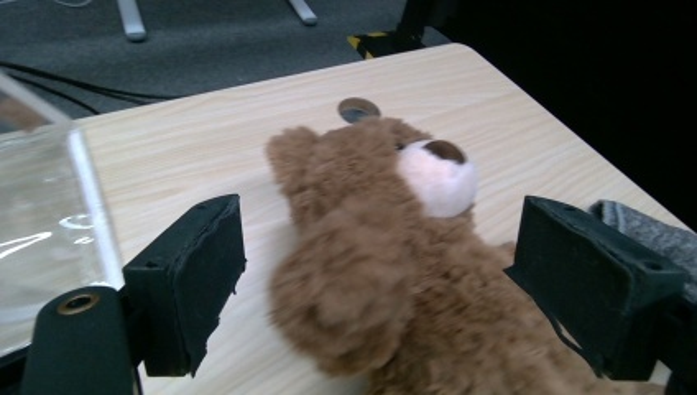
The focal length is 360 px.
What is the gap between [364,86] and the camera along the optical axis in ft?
1.434

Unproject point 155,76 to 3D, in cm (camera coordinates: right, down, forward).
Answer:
(-72.2, -45.3, 132.6)

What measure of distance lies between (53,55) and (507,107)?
5.214 ft

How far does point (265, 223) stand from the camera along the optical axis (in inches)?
11.82

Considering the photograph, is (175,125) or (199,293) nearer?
(199,293)

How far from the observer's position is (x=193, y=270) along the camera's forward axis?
2.76 inches

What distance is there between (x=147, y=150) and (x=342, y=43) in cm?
152.9

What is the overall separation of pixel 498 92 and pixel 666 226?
24.7cm

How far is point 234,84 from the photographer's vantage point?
4.506ft

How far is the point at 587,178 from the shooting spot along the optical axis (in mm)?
406

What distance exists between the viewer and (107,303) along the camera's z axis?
0.061 meters

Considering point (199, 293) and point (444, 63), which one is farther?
point (444, 63)

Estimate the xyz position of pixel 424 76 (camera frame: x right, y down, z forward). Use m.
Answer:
(0.101, -0.160, 0.472)

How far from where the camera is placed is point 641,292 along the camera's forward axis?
64mm

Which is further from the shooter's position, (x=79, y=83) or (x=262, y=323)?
(x=79, y=83)

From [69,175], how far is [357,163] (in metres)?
0.254

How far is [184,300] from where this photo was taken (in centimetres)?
6.7

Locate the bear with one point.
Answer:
[387, 265]
